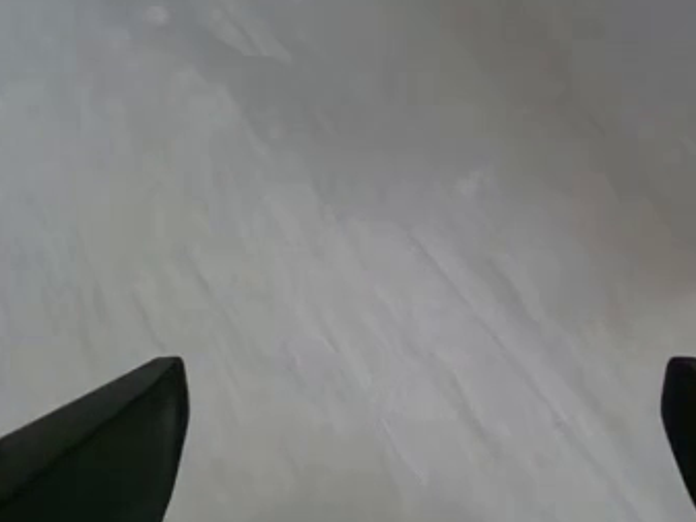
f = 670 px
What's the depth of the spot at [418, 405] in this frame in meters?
0.283
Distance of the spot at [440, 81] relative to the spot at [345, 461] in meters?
0.191
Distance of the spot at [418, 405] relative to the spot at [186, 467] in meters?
0.099
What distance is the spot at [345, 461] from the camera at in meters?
0.275
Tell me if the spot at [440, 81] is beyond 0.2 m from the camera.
Yes.
